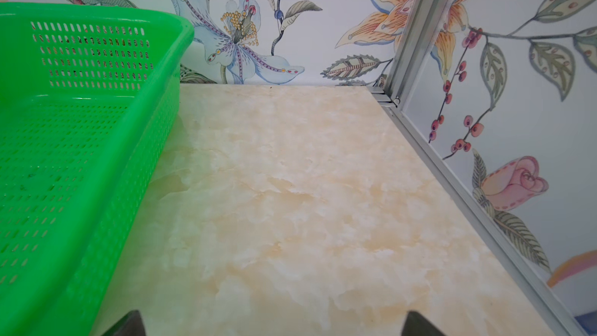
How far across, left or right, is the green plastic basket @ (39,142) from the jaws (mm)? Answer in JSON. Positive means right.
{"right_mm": -251}
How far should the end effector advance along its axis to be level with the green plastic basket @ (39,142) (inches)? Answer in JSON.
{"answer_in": 7.5}
